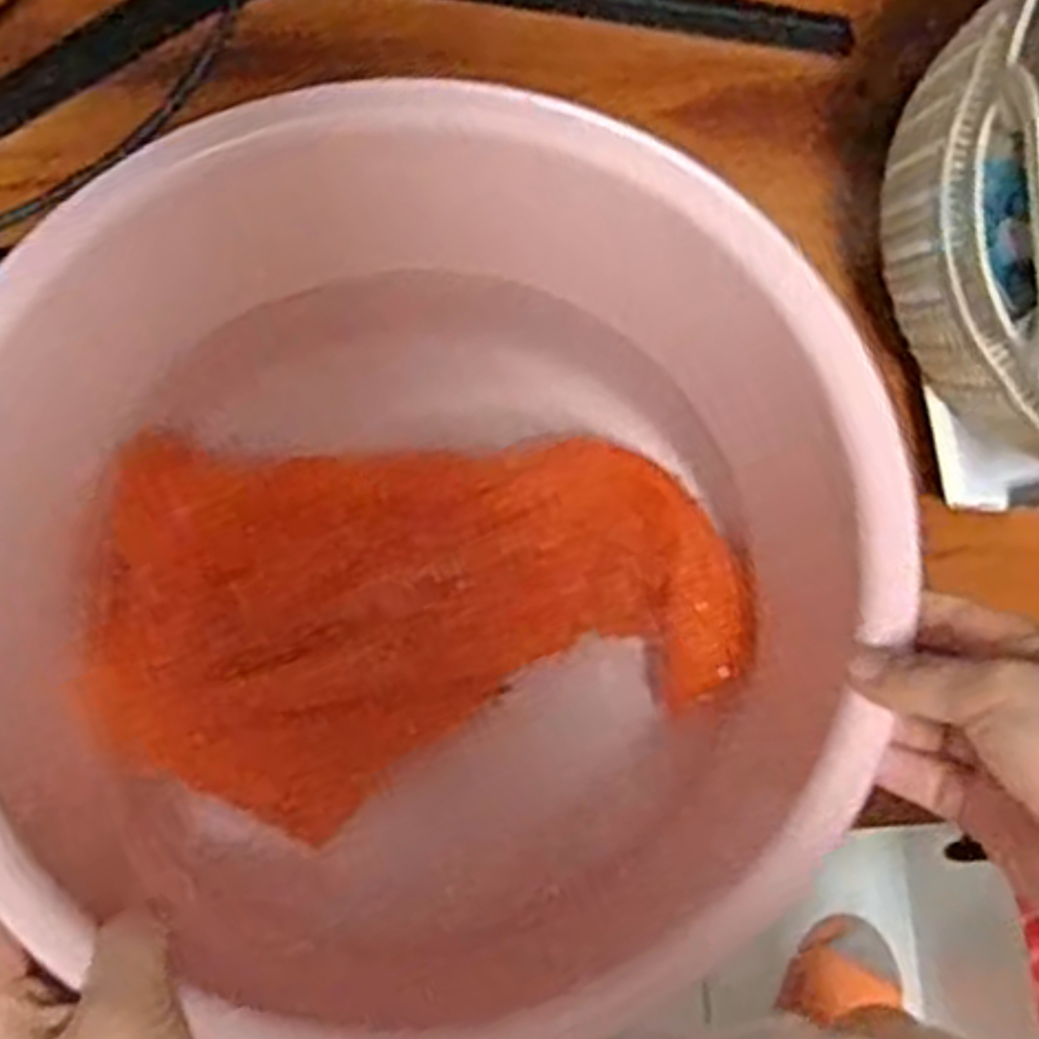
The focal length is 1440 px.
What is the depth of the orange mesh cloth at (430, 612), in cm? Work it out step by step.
Edges: (86, 637), (752, 645)
Real size ~ 26.3 cm
Size in pixels = sqrt((752 - 86)**2 + (645 - 637)**2) = 666 px
Depth = focal length * real size / size in pixels = 1440 * 26.3 / 666 = 56.9 cm
